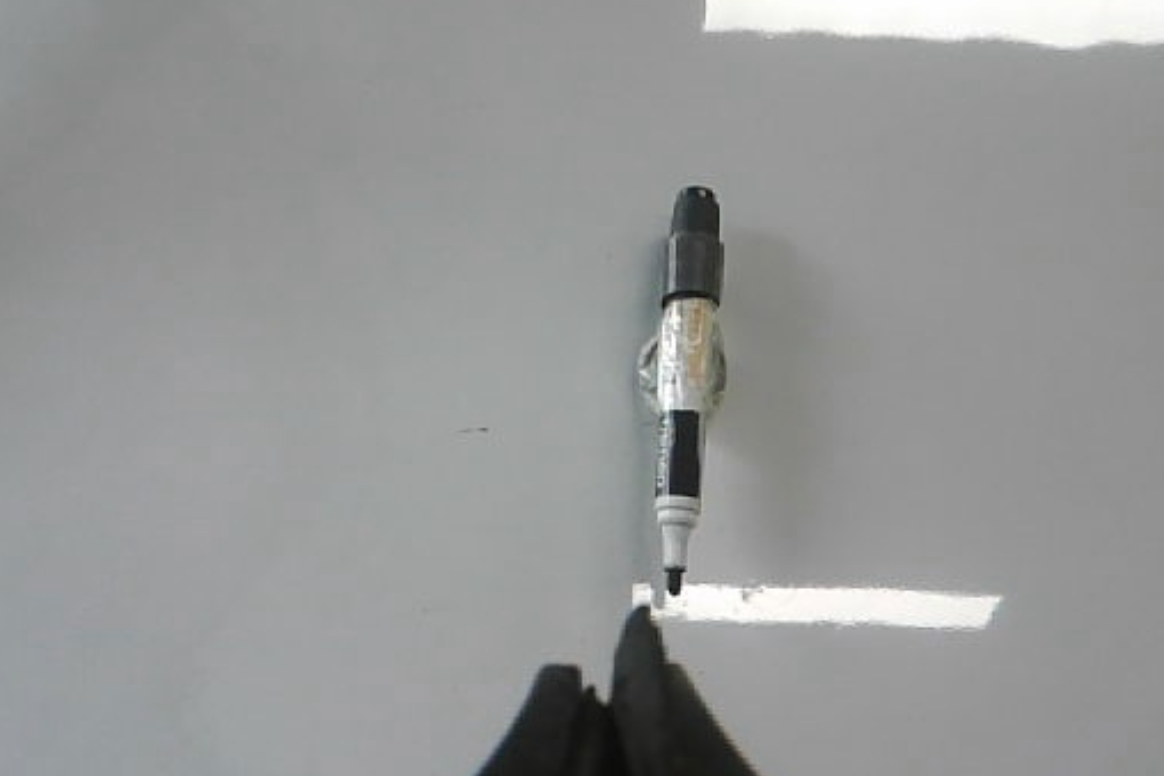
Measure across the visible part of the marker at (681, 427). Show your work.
Real span ≈ 13.2 cm
Edges: (681, 191), (681, 591)
Span in the image = 591 - 191 = 400 px
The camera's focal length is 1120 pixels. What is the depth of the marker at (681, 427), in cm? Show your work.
Depth = focal length · real span / span in the image = 1120 · 13.2 / 400 = 37.0 cm
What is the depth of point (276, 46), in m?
0.402
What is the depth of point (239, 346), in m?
0.380
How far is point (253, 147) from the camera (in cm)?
39.4
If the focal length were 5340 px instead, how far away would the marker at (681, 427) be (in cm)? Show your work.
Depth = focal length · real span / span in the image = 5340 · 13.2 / 400 = 176.2 cm
